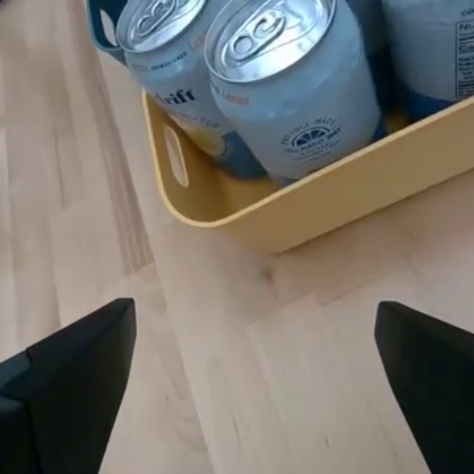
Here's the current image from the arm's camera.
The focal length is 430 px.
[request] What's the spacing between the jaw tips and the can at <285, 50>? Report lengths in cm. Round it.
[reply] 10 cm
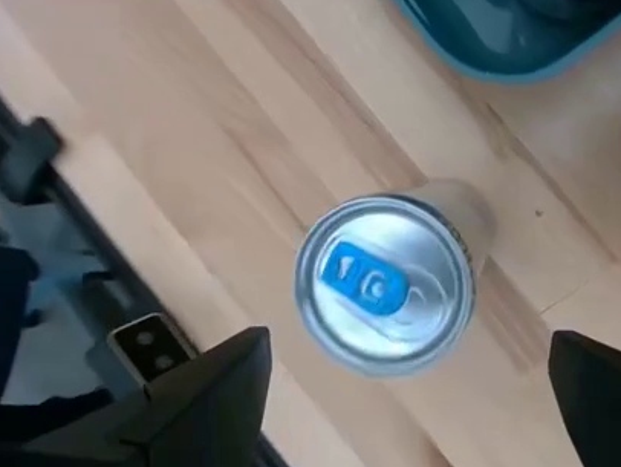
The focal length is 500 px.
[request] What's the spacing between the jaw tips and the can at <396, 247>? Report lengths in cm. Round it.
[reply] 4 cm
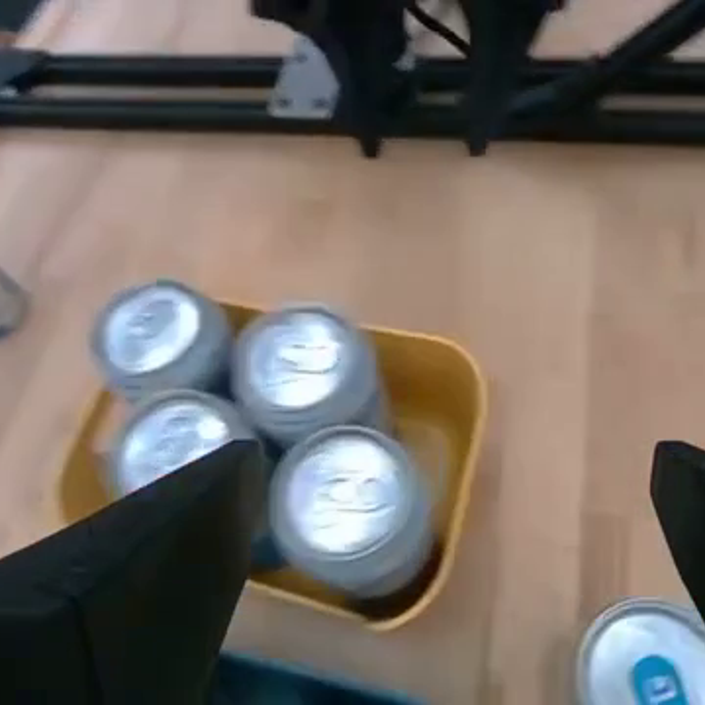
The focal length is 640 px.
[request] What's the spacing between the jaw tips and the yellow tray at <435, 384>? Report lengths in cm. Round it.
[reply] 25 cm
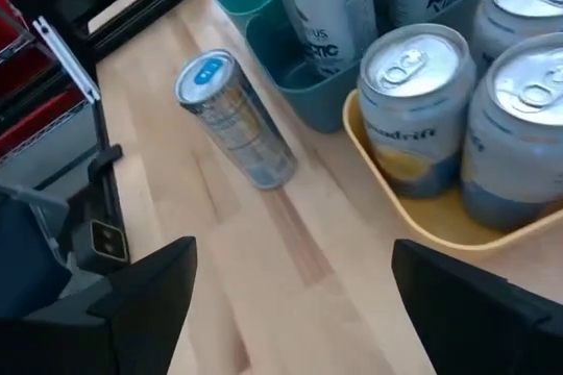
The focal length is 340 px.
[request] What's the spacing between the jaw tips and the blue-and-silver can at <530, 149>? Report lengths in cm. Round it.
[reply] 13 cm
